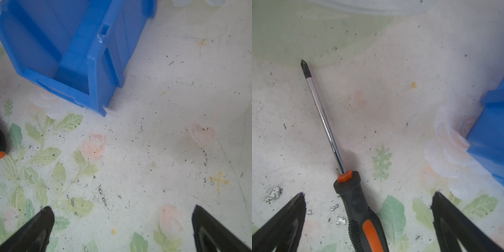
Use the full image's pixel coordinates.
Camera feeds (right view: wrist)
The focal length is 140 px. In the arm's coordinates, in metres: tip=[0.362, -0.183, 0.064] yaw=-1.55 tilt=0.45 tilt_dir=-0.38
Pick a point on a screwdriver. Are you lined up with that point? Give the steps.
Screwdriver: pixel (360, 209)
Going straight down, the gripper lands at: (361, 177)
Offset right in the image ≈ -0.002 m
Offset up in the image ≈ -0.025 m
Image right, in the arm's axes = (cos(yaw), sin(yaw)) = (cos(-1.55), sin(-1.55)) = (0.021, -1.000)
Image up, in the arm's axes = (-sin(yaw), cos(yaw)) = (1.000, 0.021)
Move = offset right · image right + offset up · image up = -0.002 · (0.021, -1.000) + (-0.025) · (1.000, 0.021) = (-0.025, 0.001) m
Target = tip + move = (0.362, -0.183) + (-0.025, 0.001) = (0.337, -0.182) m
Length of the move = √((-0.025)² + 0.001²) = 0.025 m
Lined up (within 0.02 m)? 0.025 ≥ 0.02, so no
